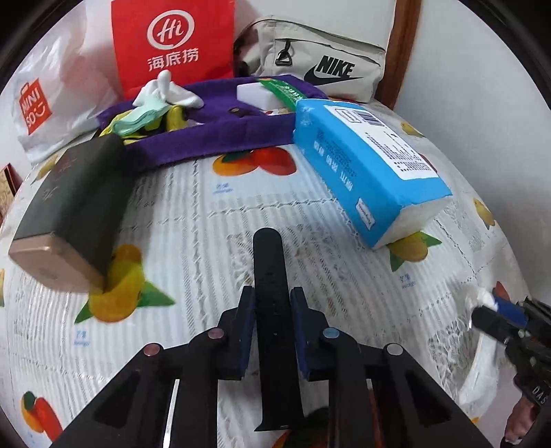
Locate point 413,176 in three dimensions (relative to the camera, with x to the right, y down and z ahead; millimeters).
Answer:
(104, -46, 125)

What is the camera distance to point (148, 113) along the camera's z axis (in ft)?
0.520

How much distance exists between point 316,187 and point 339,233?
54mm

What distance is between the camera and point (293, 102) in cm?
23.7

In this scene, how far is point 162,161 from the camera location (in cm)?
17.7

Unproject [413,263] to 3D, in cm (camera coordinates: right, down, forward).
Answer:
(12.0, 2.1, 15.0)

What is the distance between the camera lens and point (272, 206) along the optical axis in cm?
17.2

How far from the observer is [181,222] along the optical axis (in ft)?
0.510

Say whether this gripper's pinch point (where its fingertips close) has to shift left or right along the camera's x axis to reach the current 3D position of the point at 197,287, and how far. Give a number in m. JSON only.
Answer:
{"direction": "left", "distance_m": 0.047}

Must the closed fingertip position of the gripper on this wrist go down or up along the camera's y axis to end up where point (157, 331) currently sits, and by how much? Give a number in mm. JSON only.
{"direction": "down", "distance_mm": 21}

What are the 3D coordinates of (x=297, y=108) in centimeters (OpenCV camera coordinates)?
(2.6, -13.5, 18.7)

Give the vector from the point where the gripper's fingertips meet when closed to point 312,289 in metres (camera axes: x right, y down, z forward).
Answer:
(0.027, -0.002, 0.003)

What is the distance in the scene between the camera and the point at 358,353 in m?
0.065

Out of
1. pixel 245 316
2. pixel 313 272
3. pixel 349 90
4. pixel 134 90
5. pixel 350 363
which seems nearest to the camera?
pixel 350 363

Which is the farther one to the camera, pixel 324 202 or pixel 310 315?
pixel 324 202

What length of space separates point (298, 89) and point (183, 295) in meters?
0.332

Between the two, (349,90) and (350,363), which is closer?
(350,363)

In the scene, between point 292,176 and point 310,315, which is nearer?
point 310,315

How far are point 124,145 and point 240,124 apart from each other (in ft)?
0.374

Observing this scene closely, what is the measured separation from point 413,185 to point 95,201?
8.69 inches

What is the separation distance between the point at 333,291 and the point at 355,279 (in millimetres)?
21

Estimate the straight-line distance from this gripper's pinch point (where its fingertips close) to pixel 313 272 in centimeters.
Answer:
3.2

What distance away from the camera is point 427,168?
5.48 inches

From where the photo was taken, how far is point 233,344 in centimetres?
7.5

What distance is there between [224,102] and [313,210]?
0.846 ft

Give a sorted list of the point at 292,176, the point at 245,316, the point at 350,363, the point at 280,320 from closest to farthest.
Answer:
1. the point at 350,363
2. the point at 245,316
3. the point at 280,320
4. the point at 292,176

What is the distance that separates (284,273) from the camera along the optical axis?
13.1 centimetres
